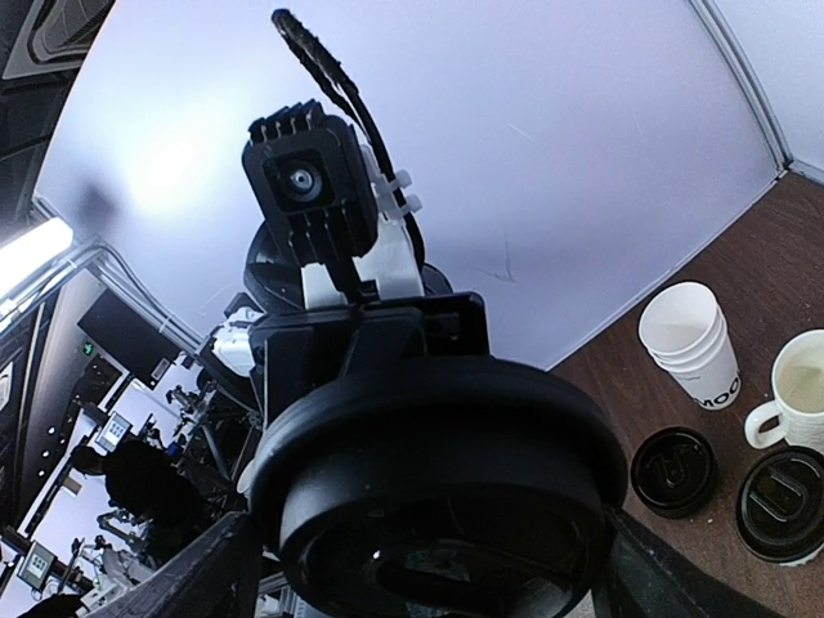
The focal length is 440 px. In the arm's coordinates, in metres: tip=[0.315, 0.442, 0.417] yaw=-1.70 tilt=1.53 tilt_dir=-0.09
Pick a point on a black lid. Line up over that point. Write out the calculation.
Black lid: at (674, 464)
Spot straight below the gripper: (425, 539)
Gap right in the picture: about 0.031 m
Gap up in the picture: about 0.206 m
Picture right, in the arm's axes = (cos(yaw), sin(yaw)) = (cos(-1.70), sin(-1.70)) = (-0.129, -0.992)
Picture up, in the arm's axes = (-sin(yaw), cos(yaw)) = (0.992, -0.129)
Move = gap right * picture right + gap up * picture up = 0.031 * (-0.129, -0.992) + 0.206 * (0.992, -0.129) = (0.200, -0.057) m
New position = tip + move = (0.315, 0.442) + (0.200, -0.057) = (0.515, 0.385) m
Length of the move = sqrt(0.200^2 + (-0.057)^2) = 0.208 m
Already lined up (within 0.02 m)? 0.208 >= 0.02, so no
